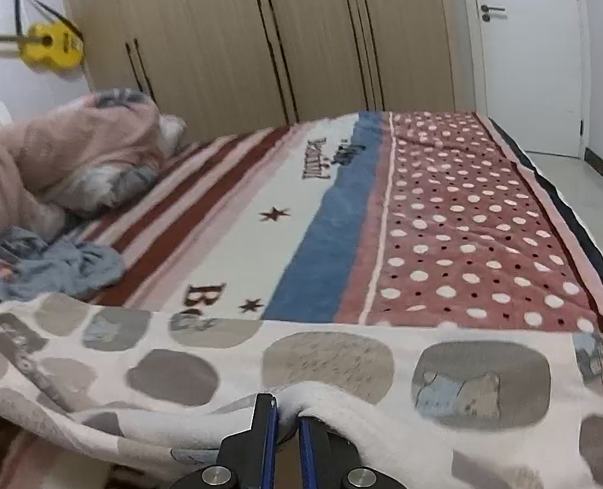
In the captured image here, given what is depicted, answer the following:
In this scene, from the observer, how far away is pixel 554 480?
0.149m

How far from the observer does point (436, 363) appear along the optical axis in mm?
267

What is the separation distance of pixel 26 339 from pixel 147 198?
0.546 meters

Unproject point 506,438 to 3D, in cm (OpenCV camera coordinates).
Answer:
(14.1, 12.1, 19.0)

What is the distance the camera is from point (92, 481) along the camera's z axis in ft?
0.714

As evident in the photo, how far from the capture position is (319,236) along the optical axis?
0.492 m

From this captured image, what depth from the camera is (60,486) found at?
0.692ft

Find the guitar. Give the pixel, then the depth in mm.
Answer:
[47,44], 1519 mm

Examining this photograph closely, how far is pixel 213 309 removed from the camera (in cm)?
40.5

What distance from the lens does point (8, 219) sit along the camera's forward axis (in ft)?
1.995

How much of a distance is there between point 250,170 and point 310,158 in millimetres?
137

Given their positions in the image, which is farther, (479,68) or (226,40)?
(479,68)

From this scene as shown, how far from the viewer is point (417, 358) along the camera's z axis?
0.275 metres

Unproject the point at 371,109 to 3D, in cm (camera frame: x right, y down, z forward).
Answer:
(35.9, -70.6, 176.5)

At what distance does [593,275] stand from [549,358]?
18.7 cm

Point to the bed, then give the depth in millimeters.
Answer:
(456, 218), 479 millimeters

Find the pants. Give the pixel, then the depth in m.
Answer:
(324, 365), 0.290 m

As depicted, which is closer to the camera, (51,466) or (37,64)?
(51,466)

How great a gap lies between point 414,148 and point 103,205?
0.739m

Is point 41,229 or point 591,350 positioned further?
point 41,229
